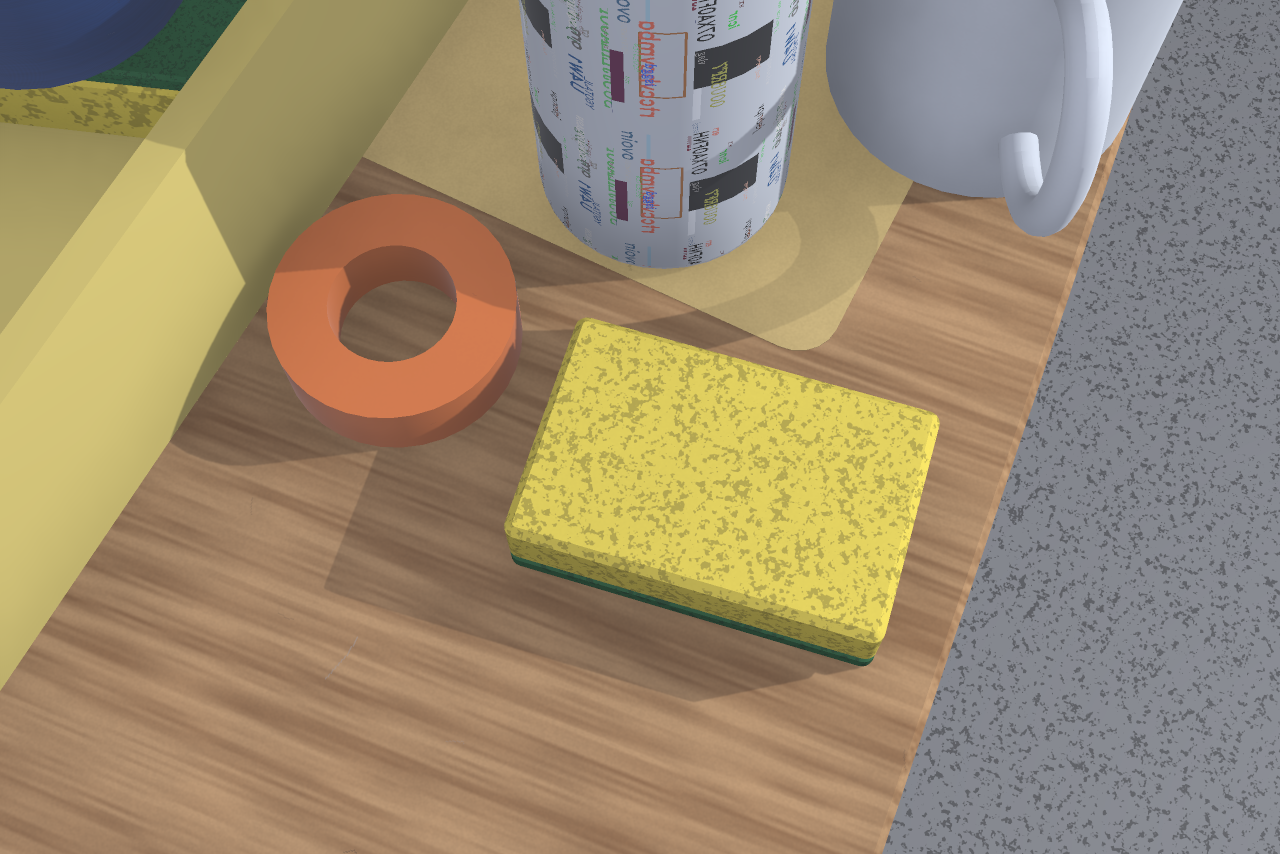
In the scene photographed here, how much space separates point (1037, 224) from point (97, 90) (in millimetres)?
237

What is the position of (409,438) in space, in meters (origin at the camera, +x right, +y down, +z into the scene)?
(-0.057, 0.003, 0.405)

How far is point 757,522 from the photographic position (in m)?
0.376

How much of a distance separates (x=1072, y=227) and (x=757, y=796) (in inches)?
6.75

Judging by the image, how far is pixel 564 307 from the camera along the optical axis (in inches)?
16.71

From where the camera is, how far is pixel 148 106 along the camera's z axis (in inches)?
16.67

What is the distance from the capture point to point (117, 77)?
0.412 metres

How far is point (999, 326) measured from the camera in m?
0.421

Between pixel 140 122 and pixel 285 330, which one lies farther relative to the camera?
pixel 140 122

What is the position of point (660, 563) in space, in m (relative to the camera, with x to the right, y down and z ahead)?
(0.005, 0.031, 0.372)

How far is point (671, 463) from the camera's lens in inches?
15.02

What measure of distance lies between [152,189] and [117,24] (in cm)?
4.5

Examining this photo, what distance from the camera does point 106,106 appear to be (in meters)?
0.426

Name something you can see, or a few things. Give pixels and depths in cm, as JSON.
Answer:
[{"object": "mug", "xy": [994, 92], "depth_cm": 39.2}]

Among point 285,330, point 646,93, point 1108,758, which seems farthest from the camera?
point 1108,758

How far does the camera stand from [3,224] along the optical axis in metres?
0.431

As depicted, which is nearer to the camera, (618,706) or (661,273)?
(618,706)

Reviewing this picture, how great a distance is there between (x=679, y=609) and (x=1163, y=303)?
3.434 feet
